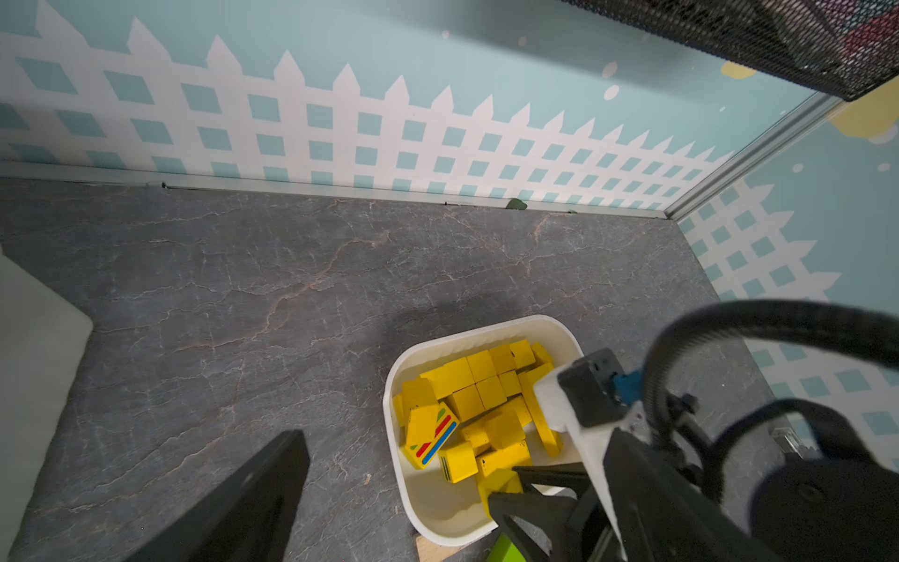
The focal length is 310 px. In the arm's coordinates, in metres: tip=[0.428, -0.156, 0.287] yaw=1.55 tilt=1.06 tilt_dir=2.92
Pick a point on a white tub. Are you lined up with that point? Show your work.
White tub: at (441, 506)
Spot straight below the gripper: (364, 473)
Error right in the image: about 0.079 m
Error up in the image: about -0.025 m
Image right, in the arm's axes = (cos(yaw), sin(yaw)) = (cos(1.55), sin(1.55)) = (0.021, 1.000)
Image up, in the arm's axes = (-sin(yaw), cos(yaw)) = (-1.000, 0.021)
Move = error right * image right + error up * image up = 0.079 * (0.021, 1.000) + (-0.025) * (-1.000, 0.021) = (0.027, 0.078) m
Target = tip + move = (0.428, -0.156) + (0.027, 0.078) = (0.455, -0.078) m
Length of the move = sqrt(0.027^2 + 0.078^2) = 0.083 m
Lined up (within 0.02 m)? 0.083 >= 0.02, so no
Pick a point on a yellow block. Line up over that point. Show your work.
Yellow block: at (491, 393)
Spot straight below the gripper: (364, 473)
Error right in the image: about 0.128 m
Error up in the image: about 0.075 m
Image right, in the arm's axes = (cos(yaw), sin(yaw)) = (cos(1.55), sin(1.55)) = (0.021, 1.000)
Image up, in the arm's axes = (-sin(yaw), cos(yaw)) = (-1.000, 0.021)
Move = error right * image right + error up * image up = 0.128 * (0.021, 1.000) + 0.075 * (-1.000, 0.021) = (-0.072, 0.130) m
Target = tip + move = (0.428, -0.156) + (-0.072, 0.130) = (0.356, -0.026) m
Length of the move = sqrt((-0.072)^2 + 0.130^2) = 0.149 m
Lined up to begin with (within 0.02 m)? 0.149 >= 0.02, so no
